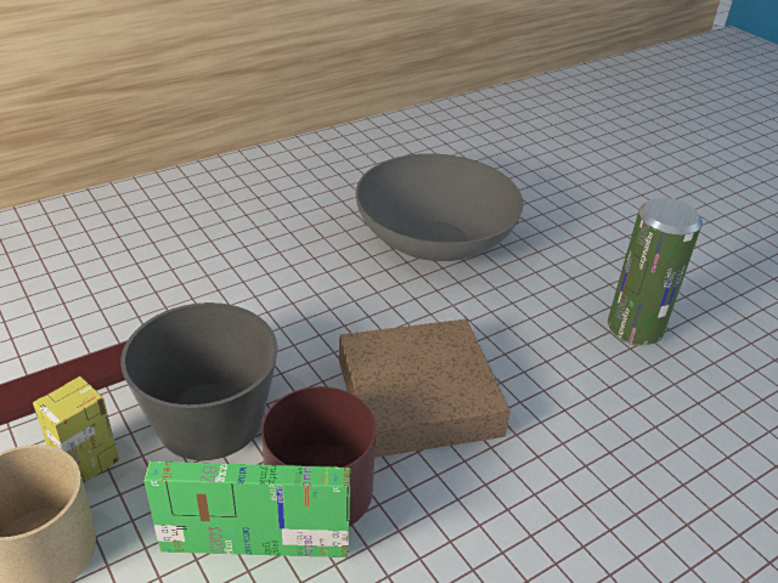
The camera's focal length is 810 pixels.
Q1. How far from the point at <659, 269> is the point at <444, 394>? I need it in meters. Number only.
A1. 0.218

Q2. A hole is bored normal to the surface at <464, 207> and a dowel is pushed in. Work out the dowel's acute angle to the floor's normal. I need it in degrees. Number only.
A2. 38

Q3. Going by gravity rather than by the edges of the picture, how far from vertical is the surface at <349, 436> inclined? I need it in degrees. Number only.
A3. 0

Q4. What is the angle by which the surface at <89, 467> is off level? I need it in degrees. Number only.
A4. 90

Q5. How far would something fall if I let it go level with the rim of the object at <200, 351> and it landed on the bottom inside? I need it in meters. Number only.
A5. 0.074

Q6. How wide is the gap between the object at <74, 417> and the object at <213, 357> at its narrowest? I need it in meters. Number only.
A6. 0.019

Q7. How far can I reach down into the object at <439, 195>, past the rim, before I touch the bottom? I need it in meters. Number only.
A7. 0.056

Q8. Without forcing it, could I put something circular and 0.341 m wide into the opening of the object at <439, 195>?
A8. no

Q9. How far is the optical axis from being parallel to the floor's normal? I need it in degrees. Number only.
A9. 51

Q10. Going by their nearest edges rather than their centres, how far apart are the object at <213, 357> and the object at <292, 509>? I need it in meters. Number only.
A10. 0.050

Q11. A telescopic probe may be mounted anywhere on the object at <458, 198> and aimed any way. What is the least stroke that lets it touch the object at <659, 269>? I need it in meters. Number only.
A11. 0.116

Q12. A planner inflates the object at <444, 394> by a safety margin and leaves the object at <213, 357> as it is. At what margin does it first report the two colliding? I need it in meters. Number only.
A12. 0.065

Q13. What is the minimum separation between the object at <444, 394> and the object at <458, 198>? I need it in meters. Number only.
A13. 0.082

